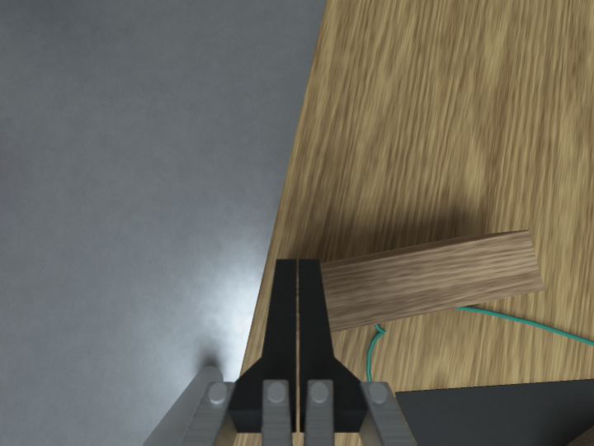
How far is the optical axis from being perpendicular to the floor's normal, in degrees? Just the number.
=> 84
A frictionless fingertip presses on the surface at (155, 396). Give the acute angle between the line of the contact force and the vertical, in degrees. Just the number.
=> 0
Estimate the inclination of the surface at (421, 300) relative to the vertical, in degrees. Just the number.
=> 90
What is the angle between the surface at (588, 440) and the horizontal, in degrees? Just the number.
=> 90
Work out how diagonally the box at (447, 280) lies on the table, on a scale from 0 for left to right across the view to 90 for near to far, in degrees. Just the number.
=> 11
